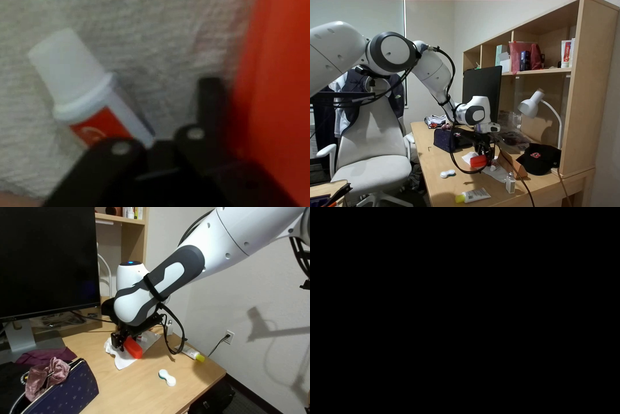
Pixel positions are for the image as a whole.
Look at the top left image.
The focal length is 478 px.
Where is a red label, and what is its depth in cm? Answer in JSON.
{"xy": [100, 126], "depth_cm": 15.8}
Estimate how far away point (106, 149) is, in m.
0.114
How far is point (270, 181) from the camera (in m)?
0.097
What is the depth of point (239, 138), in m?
0.139
